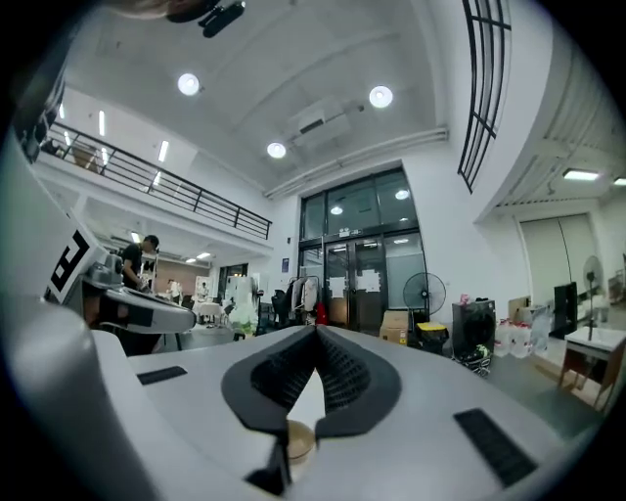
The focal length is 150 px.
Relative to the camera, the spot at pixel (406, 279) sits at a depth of 130.2 in.
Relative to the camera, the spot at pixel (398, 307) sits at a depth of 127.9 in.
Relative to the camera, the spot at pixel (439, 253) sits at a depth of 109.2 in.
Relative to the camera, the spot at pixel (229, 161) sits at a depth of 174.9 in.
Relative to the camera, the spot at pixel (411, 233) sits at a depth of 136.1 in.
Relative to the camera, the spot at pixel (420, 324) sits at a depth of 88.3 in.
